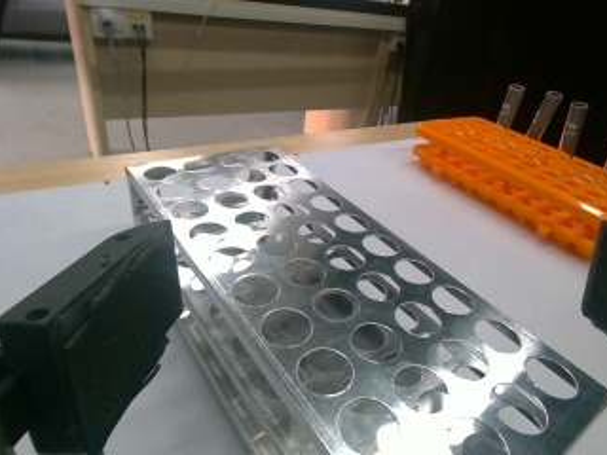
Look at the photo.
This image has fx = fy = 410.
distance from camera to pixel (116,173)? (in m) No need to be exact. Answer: 0.44 m.
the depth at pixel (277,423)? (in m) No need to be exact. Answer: 0.15 m.
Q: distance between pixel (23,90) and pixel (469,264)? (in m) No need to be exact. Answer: 3.12 m.
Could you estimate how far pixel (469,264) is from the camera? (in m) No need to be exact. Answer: 0.33 m.
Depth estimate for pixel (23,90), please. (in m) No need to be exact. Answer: 2.68 m.
